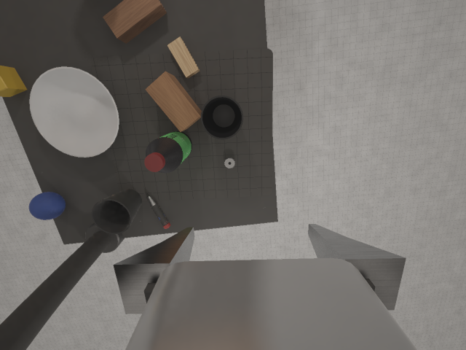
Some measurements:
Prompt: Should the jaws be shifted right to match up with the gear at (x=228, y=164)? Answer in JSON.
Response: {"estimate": false}

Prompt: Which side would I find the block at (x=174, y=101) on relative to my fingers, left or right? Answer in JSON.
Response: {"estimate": "left"}

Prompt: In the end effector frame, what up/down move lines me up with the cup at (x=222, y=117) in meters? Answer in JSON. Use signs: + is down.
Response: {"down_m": -0.07}

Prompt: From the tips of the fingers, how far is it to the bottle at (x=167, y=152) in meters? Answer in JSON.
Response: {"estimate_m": 0.26}

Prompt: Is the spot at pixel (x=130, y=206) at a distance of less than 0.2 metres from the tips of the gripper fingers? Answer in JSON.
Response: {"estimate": false}

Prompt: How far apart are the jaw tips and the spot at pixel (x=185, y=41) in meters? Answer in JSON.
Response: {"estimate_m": 0.44}

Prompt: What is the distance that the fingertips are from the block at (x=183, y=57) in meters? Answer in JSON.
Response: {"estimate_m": 0.41}

